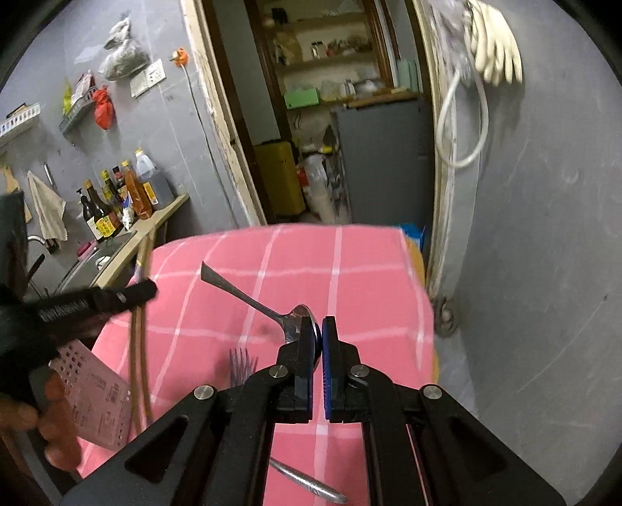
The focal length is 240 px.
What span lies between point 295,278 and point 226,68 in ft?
2.63

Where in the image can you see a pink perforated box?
(97, 393)

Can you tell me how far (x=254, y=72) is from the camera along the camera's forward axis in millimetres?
1372

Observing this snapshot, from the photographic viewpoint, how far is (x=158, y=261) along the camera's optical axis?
0.40 metres

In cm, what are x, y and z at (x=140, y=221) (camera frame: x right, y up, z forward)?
(-66.1, 15.5, 73.1)

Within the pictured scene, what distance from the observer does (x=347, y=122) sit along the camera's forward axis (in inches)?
35.67

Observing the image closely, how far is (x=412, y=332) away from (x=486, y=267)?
0.66 m

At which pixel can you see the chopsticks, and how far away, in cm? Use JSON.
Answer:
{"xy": [137, 350], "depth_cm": 13.3}

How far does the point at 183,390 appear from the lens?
215 mm

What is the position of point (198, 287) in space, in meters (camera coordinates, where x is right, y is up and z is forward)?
(-0.169, -0.038, 0.325)

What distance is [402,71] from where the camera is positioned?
94.0cm

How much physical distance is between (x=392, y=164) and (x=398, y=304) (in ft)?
3.11

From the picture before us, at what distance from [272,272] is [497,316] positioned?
0.72 metres

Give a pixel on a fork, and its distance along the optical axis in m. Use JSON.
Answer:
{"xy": [243, 363], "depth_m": 0.235}

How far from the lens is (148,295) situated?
0.16 metres

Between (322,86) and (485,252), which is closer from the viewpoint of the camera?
(485,252)

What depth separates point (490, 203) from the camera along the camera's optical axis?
0.58 meters

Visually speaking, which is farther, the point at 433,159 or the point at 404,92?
the point at 404,92

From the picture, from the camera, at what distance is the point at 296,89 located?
1556mm

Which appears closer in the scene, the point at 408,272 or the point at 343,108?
the point at 408,272

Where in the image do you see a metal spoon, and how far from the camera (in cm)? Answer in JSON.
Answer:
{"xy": [248, 298], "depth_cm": 17.6}
